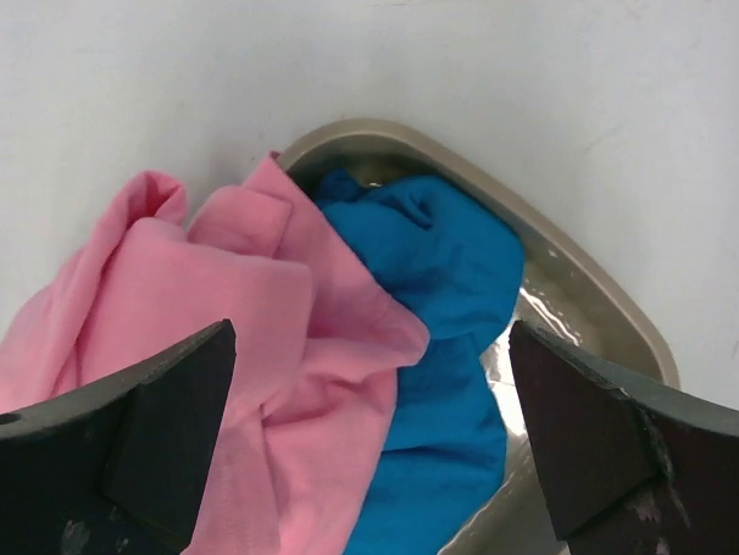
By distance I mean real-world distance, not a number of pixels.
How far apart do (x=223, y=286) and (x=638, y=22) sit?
28.8cm

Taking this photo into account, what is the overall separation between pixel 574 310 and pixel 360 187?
0.492ft

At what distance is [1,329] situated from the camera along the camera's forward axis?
1.096ft

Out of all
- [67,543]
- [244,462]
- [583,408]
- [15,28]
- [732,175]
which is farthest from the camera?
[15,28]

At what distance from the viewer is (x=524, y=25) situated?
11.49 inches

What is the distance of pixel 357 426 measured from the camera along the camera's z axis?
0.795ft

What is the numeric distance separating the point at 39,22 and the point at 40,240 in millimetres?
146

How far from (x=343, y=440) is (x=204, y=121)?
221mm

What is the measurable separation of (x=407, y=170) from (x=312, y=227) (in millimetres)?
68

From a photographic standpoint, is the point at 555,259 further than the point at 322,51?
No

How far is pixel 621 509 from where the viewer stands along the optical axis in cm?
8.3

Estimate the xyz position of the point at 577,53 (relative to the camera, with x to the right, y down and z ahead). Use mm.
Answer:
(128, -138, 290)

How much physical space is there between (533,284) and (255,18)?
246 mm

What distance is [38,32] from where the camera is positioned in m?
0.321

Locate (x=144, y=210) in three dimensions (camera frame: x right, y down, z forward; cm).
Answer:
(-11.1, -3.3, 23.5)

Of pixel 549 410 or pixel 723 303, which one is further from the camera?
pixel 723 303

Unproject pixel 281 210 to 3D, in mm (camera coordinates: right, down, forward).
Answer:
(-44, -34, 241)

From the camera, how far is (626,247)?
0.965 feet

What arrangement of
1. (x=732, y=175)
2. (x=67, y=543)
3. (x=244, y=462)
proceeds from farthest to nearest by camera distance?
(x=732, y=175)
(x=244, y=462)
(x=67, y=543)

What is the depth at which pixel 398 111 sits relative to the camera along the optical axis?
0.302 m

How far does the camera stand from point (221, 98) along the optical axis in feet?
1.023

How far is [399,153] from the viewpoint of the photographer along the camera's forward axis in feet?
0.844

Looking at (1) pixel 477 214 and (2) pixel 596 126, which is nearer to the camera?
(1) pixel 477 214
